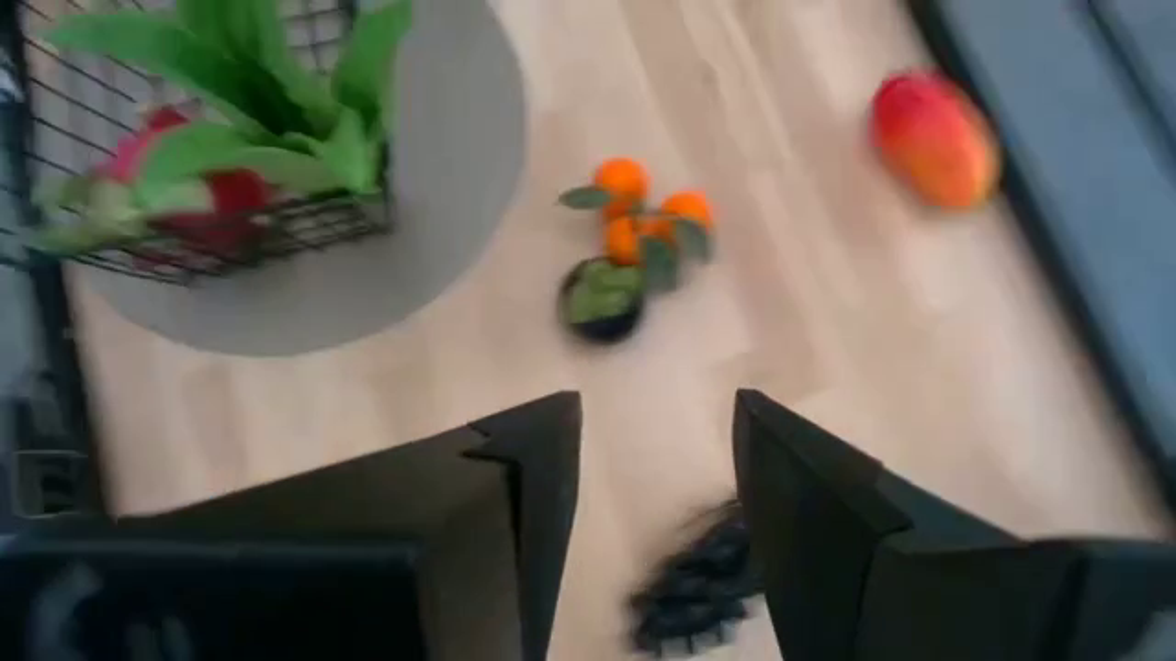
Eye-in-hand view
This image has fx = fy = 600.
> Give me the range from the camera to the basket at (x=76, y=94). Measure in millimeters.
474 millimeters
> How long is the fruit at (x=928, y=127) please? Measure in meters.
0.11 meters
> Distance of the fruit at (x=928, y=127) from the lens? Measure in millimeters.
439 millimeters
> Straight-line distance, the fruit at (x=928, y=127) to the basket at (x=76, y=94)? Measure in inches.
26 inches
